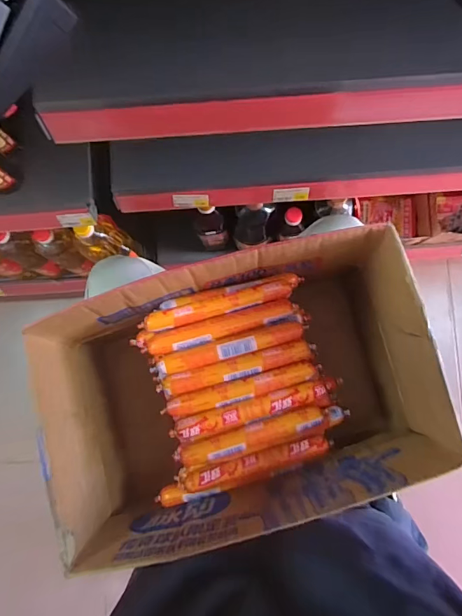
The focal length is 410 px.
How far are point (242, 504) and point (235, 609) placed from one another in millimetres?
105

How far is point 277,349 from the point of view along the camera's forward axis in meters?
0.421

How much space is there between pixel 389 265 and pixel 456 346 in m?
0.833

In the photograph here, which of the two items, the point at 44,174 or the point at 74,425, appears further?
the point at 44,174

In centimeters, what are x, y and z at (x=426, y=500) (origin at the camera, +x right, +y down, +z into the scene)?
(55.6, 54.7, 117.2)

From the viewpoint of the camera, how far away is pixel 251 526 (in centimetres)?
36.6

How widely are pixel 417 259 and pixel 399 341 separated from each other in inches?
32.33

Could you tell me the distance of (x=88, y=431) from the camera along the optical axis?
0.464 metres

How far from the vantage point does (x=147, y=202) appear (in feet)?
2.284

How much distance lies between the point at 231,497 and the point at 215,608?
0.408 feet

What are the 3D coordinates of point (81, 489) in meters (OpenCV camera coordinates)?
(-0.151, 0.184, 0.418)

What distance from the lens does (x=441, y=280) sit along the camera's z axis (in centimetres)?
111.4

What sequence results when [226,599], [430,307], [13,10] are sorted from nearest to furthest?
[13,10] < [226,599] < [430,307]

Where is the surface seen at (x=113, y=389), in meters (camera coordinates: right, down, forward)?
(-0.162, 0.113, 0.569)

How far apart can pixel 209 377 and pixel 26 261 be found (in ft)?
2.091

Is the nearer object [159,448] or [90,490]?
[90,490]

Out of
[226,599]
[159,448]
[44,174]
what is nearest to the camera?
[226,599]

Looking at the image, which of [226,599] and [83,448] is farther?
[83,448]

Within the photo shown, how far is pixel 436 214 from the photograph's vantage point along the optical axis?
2.915 ft

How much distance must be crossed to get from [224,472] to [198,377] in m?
0.101

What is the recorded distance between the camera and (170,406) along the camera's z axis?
0.412 m

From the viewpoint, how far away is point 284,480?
43.2cm

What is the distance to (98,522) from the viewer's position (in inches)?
17.05
